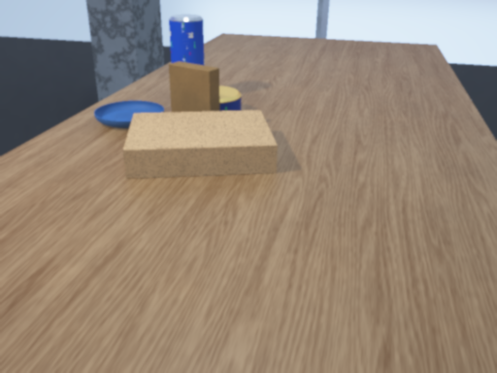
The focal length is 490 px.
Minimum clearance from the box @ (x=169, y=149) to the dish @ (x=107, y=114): 25 millimetres
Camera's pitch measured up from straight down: 64 degrees
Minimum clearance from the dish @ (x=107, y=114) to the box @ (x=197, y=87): 16 millimetres
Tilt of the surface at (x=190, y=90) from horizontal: 90 degrees
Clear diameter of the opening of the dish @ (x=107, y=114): 98 millimetres
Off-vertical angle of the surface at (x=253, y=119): 90 degrees
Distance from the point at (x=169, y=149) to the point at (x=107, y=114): 247 millimetres
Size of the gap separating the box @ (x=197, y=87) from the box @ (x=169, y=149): 4 millimetres
